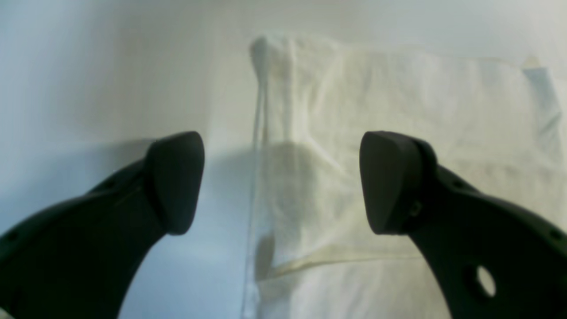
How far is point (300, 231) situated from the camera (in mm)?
144

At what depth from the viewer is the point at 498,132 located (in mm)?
189

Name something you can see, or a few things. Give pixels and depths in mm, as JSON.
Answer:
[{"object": "T-shirt", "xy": [376, 97], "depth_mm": 173}]

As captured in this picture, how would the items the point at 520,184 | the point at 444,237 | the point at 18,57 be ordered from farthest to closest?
the point at 520,184, the point at 18,57, the point at 444,237

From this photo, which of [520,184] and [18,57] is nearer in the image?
[18,57]

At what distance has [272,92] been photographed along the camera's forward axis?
0.153 metres

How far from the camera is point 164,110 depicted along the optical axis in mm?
139

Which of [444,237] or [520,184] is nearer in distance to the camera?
[444,237]

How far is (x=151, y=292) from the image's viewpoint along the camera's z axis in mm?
121

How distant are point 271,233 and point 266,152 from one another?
0.048m

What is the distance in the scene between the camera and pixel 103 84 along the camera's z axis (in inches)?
5.26

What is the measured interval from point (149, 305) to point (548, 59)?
0.361m

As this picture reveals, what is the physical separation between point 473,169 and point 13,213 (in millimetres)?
281

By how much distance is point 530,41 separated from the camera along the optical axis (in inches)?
8.35

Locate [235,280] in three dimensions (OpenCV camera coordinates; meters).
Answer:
(-0.029, 0.066, 0.133)

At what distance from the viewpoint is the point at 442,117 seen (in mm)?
181

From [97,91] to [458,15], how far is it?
0.887ft

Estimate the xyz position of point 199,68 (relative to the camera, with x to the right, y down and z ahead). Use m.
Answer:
(-0.054, -0.057, 0.147)
